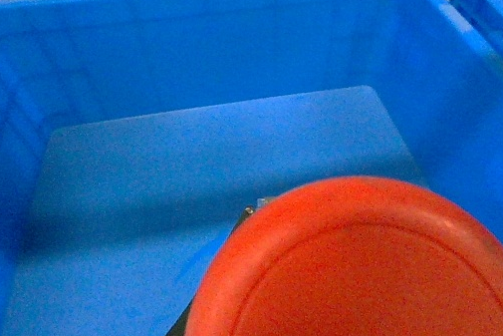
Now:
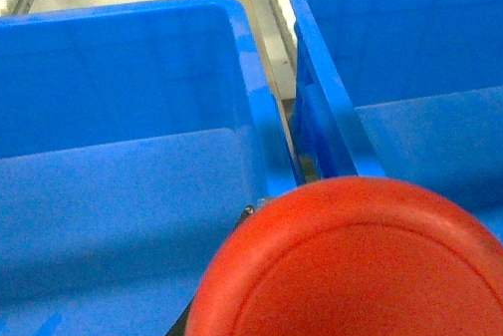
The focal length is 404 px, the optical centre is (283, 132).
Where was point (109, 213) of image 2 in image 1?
[284, 155]
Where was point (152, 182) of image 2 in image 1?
[315, 130]
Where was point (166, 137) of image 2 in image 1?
[316, 93]
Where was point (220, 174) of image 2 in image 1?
[372, 123]
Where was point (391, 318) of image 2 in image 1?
on the gripper
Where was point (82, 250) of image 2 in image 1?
[270, 183]
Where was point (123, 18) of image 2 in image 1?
out of view
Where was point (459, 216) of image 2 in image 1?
on the gripper
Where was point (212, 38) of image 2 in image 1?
[383, 0]
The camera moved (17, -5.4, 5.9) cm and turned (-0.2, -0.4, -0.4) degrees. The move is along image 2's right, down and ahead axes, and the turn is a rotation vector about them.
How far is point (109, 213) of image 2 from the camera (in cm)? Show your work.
Same point in image 1: (284, 155)
Lens distortion: small
Corrected for the turn = (284, 155) rotated by (0.2, 0.4, 0.4) degrees = (287, 154)
Disparity in x = 287 - 109 = 178 px
Pixels from centre = 287 - 283 = 4 px
Depth = (focal length · move right - pixels from centre · move ahead) / disparity = (404 · 17 - 4 · 5.9) / 178 = (6868 - 23.6) / 178 = 6844.4 / 178 = 38.5 cm
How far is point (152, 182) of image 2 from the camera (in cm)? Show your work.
Same point in image 1: (315, 130)
Lens distortion: small
Corrected for the turn = (315, 130) rotated by (0.2, 0.4, 0.4) degrees = (318, 129)
Disparity in x = 318 - 152 = 166 px
Pixels from centre = 318 - 283 = 35 px
Depth = (focal length · move right - pixels from centre · move ahead) / disparity = (404 · 17 - 35 · 5.9) / 166 = (6868 - 206.5) / 166 = 6661.5 / 166 = 40.1 cm
